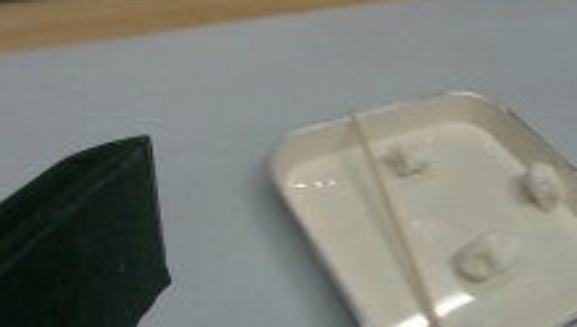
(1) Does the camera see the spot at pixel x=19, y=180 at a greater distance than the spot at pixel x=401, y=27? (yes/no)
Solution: No.
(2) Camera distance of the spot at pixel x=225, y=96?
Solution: 35 centimeters.
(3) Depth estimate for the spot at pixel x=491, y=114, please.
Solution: 33 centimeters.
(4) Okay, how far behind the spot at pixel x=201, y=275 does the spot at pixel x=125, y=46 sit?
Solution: 12 centimeters.
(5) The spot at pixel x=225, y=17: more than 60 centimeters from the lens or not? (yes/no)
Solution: No.
